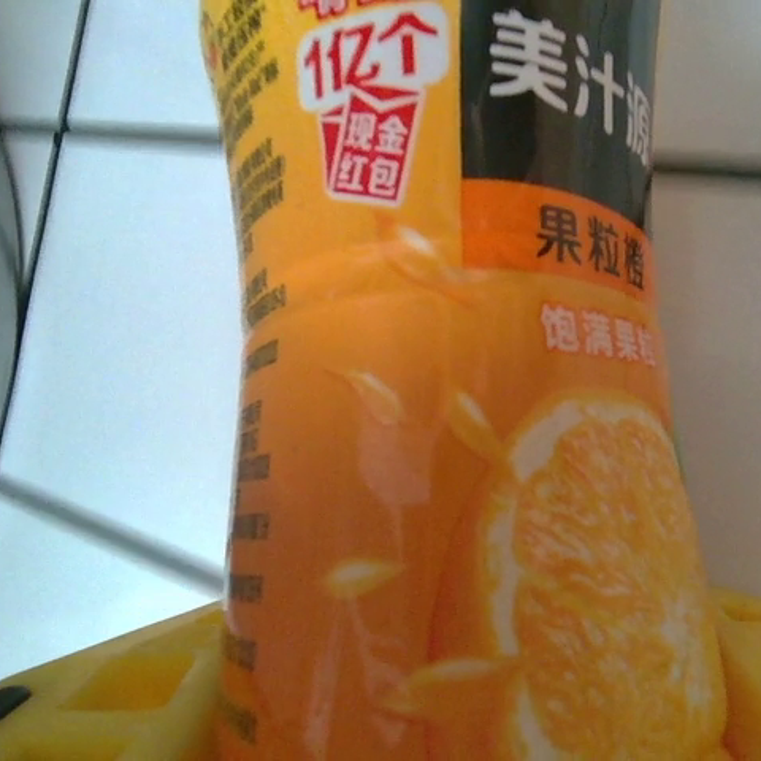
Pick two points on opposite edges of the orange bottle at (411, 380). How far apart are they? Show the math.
Physical size ≈ 4.6 cm
Endpoints: (243, 384), (666, 374)
Apparent size = √((666 - 243)² + (384 - 374)²) = 423 px
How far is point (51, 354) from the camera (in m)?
0.168
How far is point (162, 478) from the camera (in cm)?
14.9
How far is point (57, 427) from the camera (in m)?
0.165
